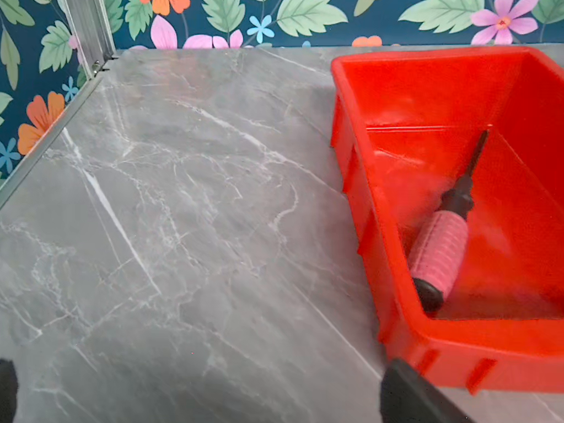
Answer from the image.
[request] What's the straight distance from point (x=102, y=211) over to the bin at (x=551, y=351)? A rough figure will do. Spell it out.
[reply] Two hundred forty-nine millimetres.
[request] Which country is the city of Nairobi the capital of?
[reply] Nairobi is the capital of Kenya.
[request] What distance separates the screwdriver at (x=438, y=244) from the camera? A rough figure will do. Spell it out.
[reply] Two hundred twenty millimetres.
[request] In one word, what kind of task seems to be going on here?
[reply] Picking
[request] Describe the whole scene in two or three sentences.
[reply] A red plastic bin sits on the right side of a grey marbled surface, with a pink and black screwdriver lying inside it. Behind the surface is a dark blue backdrop covered in colourful flowers and green leaves. Dark, blurry tips of what is probably the gripper show at the bottom edge.
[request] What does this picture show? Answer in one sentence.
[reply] It shows a screwdriver with a pink and black handle in a red bin on a grey marbled surface, in front of a floral backdrop.
